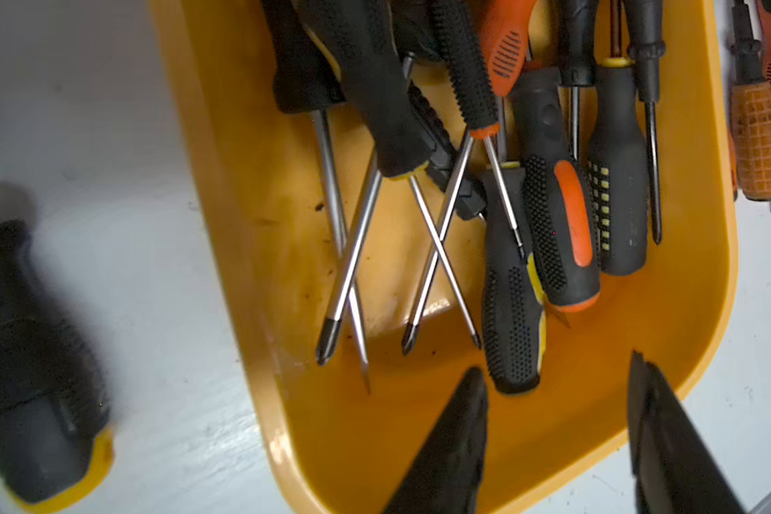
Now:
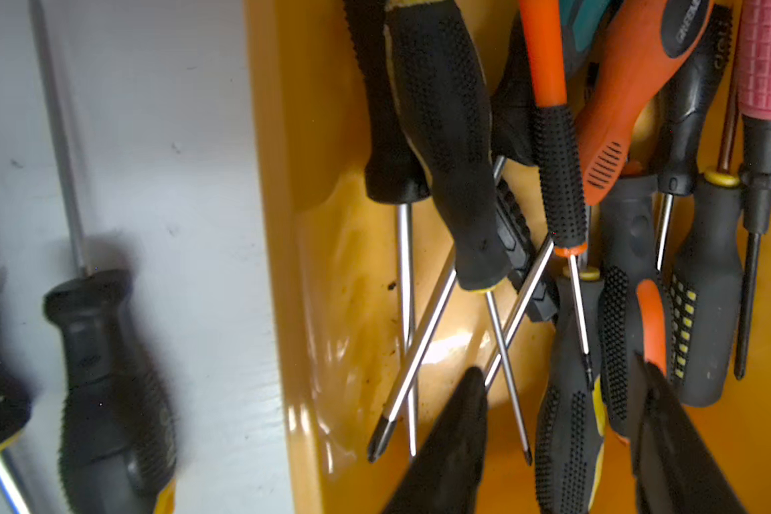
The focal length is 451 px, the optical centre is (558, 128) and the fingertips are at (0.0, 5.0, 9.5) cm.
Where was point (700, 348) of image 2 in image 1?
[620, 218]
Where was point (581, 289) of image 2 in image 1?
[503, 173]
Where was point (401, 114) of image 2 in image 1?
[299, 6]
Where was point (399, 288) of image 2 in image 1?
[325, 199]
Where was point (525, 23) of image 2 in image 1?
out of view
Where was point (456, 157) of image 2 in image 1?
[360, 42]
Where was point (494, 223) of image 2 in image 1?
[410, 114]
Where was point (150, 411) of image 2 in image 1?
[72, 358]
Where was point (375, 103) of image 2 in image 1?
[272, 15]
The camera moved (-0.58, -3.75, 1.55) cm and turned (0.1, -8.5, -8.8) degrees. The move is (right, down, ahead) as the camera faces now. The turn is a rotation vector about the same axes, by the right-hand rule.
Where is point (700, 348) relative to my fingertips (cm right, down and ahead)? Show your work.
Match in image 1: (620, 218)
Lens distortion: small
Without the rotation = (620, 218) rotated by (-0.1, 8.5, 8.8) degrees = (675, 235)
Parallax in y = 235 - 348 = -113 px
Pixels from centre = 235 - 128 = 107 px
Depth = (focal length * move down - pixels from centre * move ahead) / parallax = (451 * (-3.75) - 107 * 1.55) / (-113) = (-1691.25 - 165.85) / (-113) = -1857.1 / (-113) = 16.4 cm
Right of the camera ≈ 5.2 cm
Down from the camera ≈ 7.5 cm
From the fingertips = (right, down, depth) - fingertips = (5.2, 7.5, 16.4) - (0.0, 5.0, 9.5) = (5.2, 2.5, 6.9) cm
Between the fingers? no
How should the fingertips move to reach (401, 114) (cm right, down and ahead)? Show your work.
Match in image 1: (299, 6)
Lens distortion: small
Without the rotation = (299, 6) rotated by (-0.1, 8.5, 8.8) degrees = (401, -16)
Parallax in y = -16 - 114 = -130 px
Pixels from centre = -16 - 128 = -144 px
Depth = (focal length * move down - pixels from centre * move ahead) / parallax = (451 * (-3.75) - (-144) * 1.55) / (-130) = (-1691.25 - (-223.2)) / (-130) = -1468.05 / (-130) = 11.3 cm
Right of the camera = (x - centre x) * depth / focal length = (401 - 558) * 11.3 / 451 = -3.9 cm
Down from the camera = (y - centre y) * depth / focal length = (114 - 128) * 11.3 / 451 = -0.4 cm
From the fingertips = (right, down, depth) - fingertips = (-3.9, -0.4, 11.3) - (0.0, 5.0, 9.5) = (-3.9, -5.4, 1.8) cm
Between the fingers? no
